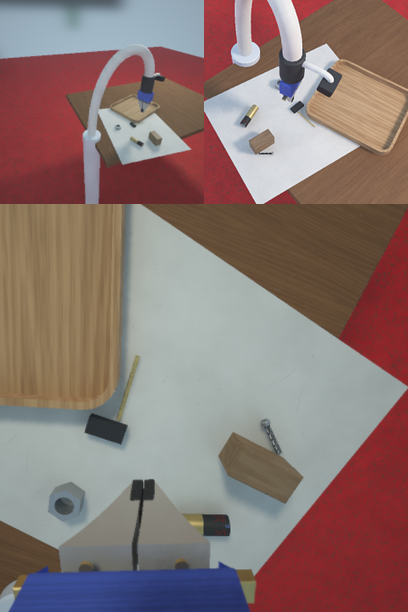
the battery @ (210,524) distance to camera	11 inches.
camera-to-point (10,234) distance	8 inches.
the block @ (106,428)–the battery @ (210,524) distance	6 inches.
